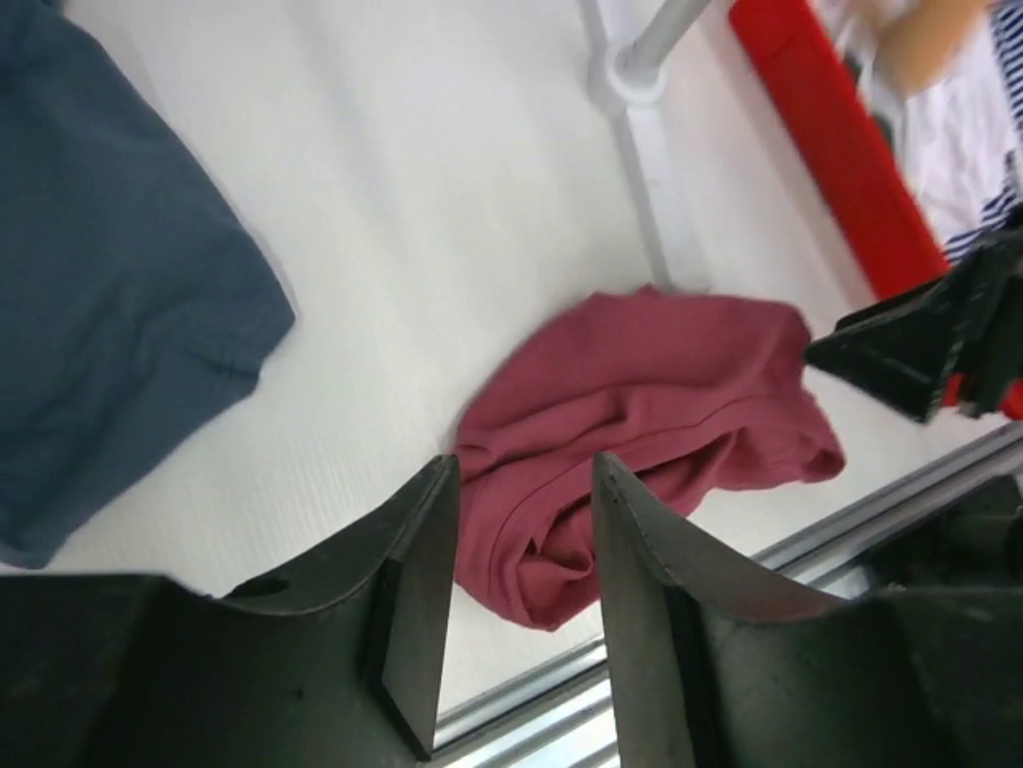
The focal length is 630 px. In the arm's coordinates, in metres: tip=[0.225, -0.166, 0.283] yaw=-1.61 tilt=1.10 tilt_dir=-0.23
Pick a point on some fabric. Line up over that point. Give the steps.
Fabric: pixel (683, 384)
Spot straight below the gripper: (384, 494)
Offset right in the image ≈ 0.186 m
Offset up in the image ≈ 0.071 m
Image right, in the arm's axes = (cos(yaw), sin(yaw)) = (cos(-1.61), sin(-1.61)) = (-0.039, -0.999)
Image up, in the arm's axes = (-sin(yaw), cos(yaw)) = (0.999, -0.039)
Move = offset right × image right + offset up × image up = 0.186 × (-0.039, -0.999) + 0.071 × (0.999, -0.039) = (0.064, -0.189) m
Goal = tip + move = (0.225, -0.166) + (0.064, -0.189) = (0.289, -0.355) m
Length of the move = √(0.064² + (-0.189)²) = 0.200 m
Lined up before moving (within 0.02 m)? 0.200 ≥ 0.02, so no
